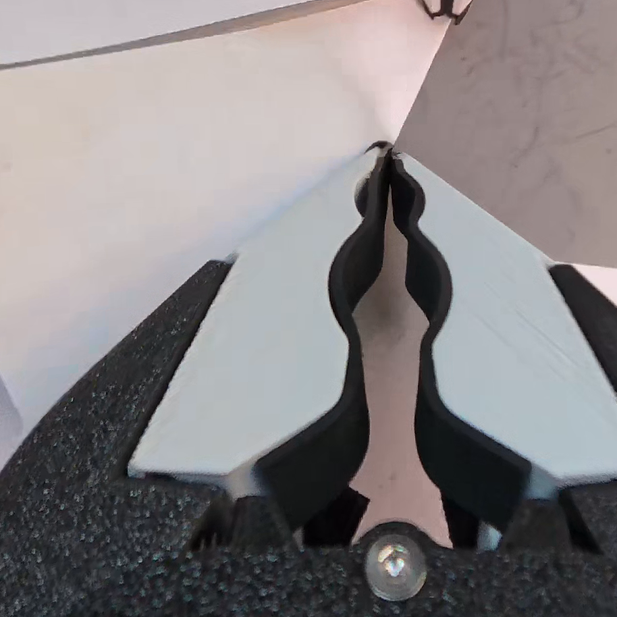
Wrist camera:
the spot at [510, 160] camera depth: 14.6 centimetres
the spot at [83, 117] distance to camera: 15.3 centimetres
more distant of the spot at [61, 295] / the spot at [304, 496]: the spot at [61, 295]
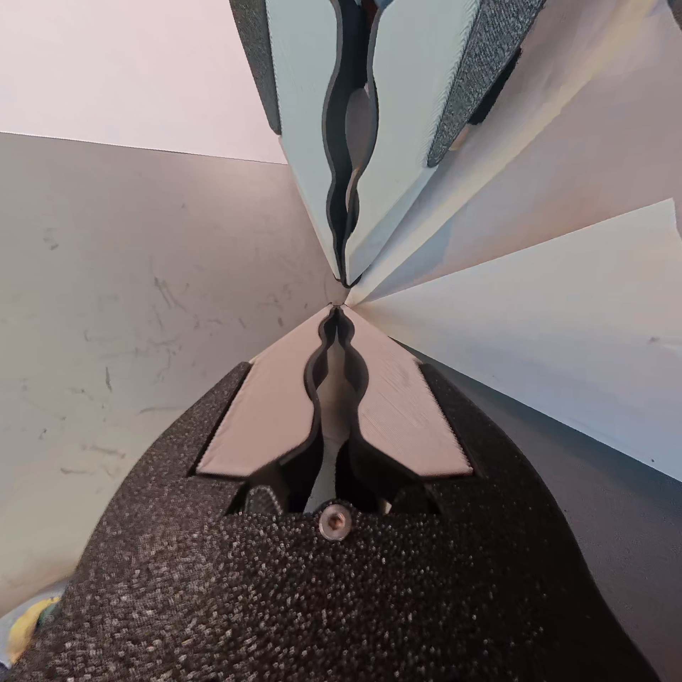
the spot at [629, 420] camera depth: 12.8 centimetres
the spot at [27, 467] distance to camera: 16.1 centimetres
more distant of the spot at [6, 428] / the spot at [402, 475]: the spot at [6, 428]
